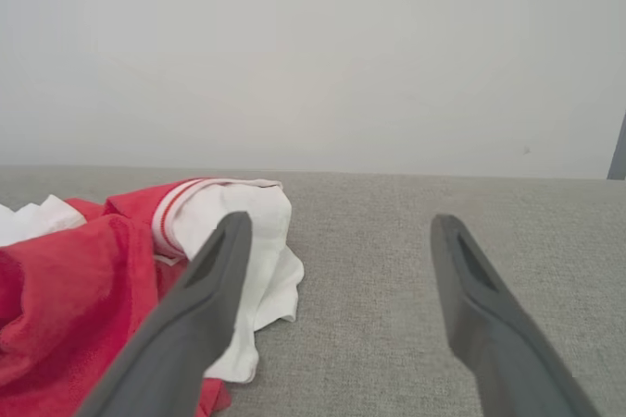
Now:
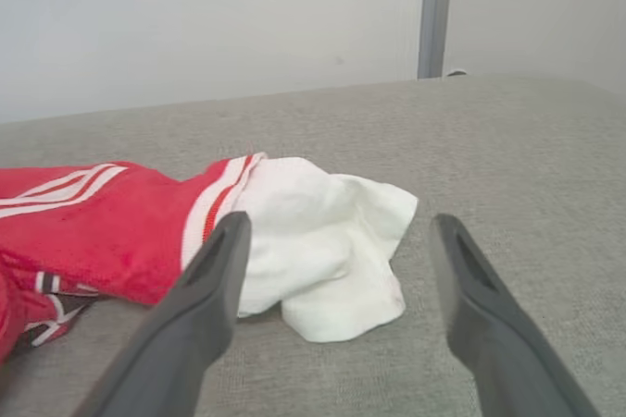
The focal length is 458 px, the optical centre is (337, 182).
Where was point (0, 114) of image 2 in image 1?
[216, 163]
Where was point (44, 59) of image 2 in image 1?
[264, 122]
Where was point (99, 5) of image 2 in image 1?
[321, 82]
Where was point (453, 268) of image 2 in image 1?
on the gripper
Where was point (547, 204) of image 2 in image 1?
out of view
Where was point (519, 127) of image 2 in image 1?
out of view
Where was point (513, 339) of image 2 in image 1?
on the gripper
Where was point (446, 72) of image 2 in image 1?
out of view
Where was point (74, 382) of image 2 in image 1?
out of view
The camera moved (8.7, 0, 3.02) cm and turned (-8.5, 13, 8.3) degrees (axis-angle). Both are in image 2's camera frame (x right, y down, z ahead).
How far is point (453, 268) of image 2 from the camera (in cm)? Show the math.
Match in image 1: it moves with the camera, so can't triangulate
Depth by eye ≈ 9.2 cm
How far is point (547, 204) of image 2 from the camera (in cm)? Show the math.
Match in image 1: out of view, so can't triangulate
Depth by eye ≈ 25.5 cm
